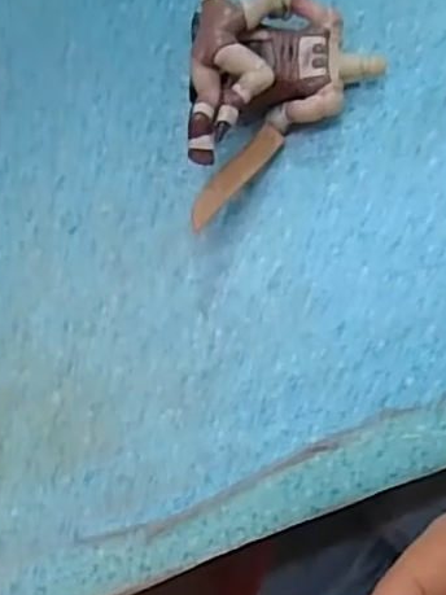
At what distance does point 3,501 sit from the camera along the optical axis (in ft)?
0.848

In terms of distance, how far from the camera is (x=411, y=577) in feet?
0.560

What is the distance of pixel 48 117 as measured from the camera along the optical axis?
0.268 m

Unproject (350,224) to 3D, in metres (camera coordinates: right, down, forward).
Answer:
(0.041, -0.023, 0.249)

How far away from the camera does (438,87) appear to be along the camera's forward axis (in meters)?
0.247

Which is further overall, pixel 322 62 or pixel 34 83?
pixel 34 83

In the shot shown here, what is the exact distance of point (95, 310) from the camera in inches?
10.21

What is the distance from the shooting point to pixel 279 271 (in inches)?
9.87

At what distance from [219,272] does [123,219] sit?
38mm

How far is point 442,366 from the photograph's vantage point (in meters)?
0.241

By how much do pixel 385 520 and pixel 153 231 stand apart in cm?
25.7

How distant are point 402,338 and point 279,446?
5.2 centimetres

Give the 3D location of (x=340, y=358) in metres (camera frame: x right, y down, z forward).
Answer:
(0.037, 0.019, 0.246)

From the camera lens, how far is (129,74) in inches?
10.41

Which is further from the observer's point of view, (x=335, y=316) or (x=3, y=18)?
(x=3, y=18)

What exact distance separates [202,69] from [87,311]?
0.285 feet

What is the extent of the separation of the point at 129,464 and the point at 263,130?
11.7 centimetres

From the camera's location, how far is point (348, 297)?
24.7 centimetres

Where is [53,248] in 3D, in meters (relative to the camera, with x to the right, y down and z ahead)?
(-0.057, -0.017, 0.263)
